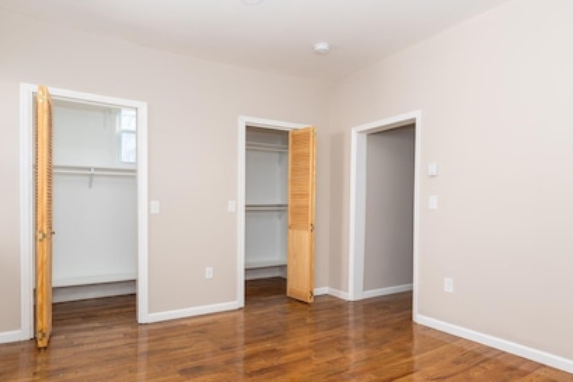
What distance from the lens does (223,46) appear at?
388 cm

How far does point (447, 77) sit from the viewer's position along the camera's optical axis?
353cm

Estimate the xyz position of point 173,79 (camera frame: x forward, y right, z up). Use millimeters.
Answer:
(4026, -1093, 1064)

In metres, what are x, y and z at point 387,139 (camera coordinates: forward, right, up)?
(4.85, 1.21, 0.60)

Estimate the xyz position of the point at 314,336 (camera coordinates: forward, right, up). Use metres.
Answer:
(3.30, 0.24, -1.25)

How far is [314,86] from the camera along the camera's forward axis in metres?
4.91

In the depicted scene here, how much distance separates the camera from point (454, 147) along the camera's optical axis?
3430 mm

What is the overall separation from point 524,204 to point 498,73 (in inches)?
40.8

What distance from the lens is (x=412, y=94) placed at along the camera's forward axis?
12.7 feet

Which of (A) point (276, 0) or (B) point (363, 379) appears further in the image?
(A) point (276, 0)

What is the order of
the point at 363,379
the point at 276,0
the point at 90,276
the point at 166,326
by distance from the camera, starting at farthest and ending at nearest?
the point at 90,276 → the point at 166,326 → the point at 276,0 → the point at 363,379

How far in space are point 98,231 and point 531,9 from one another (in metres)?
4.68

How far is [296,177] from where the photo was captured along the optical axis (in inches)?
185

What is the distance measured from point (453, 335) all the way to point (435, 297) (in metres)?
0.36

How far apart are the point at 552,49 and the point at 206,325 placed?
3.48 metres

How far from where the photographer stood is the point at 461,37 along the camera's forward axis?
3.42 m

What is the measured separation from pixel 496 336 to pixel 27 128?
4069mm

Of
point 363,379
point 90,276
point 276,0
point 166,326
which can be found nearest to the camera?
point 363,379

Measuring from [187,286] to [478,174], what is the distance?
287 cm

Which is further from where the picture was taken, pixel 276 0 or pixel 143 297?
pixel 143 297

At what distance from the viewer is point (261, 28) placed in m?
3.50

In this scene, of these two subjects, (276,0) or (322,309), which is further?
(322,309)

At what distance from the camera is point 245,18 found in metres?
3.34
